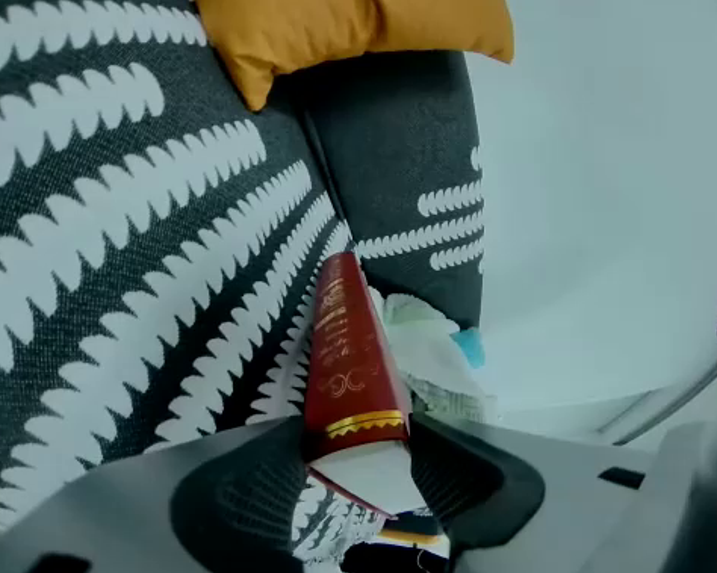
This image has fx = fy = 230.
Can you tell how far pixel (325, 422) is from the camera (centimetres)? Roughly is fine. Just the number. 8
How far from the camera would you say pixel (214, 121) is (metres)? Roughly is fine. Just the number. 0.15
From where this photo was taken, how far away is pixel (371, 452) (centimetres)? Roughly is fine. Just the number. 7
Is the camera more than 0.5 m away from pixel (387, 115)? no
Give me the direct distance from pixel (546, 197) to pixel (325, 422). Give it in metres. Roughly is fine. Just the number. 0.59
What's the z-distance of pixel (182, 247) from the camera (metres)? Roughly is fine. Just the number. 0.12
